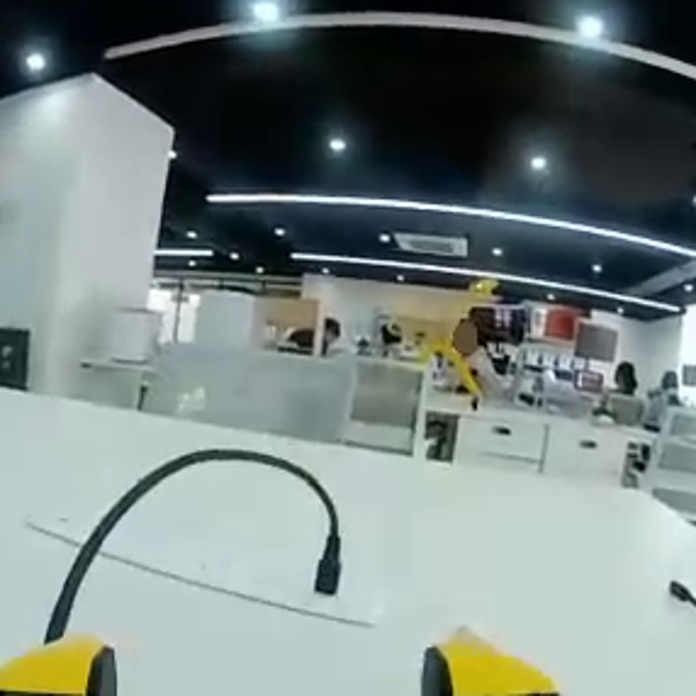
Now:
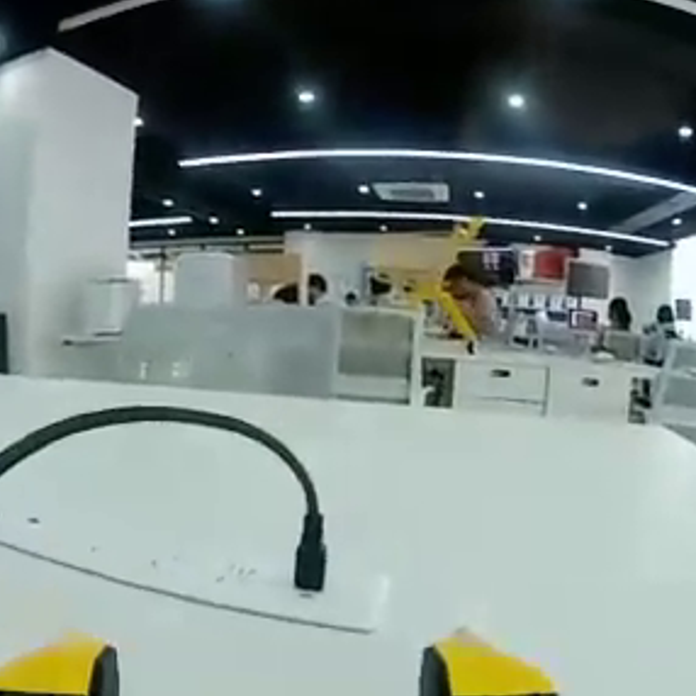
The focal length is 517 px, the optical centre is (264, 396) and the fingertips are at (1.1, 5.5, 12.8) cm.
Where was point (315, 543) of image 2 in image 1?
[333, 558]
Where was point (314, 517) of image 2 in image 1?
[334, 538]
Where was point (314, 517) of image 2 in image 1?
[334, 538]
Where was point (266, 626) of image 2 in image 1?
[274, 614]
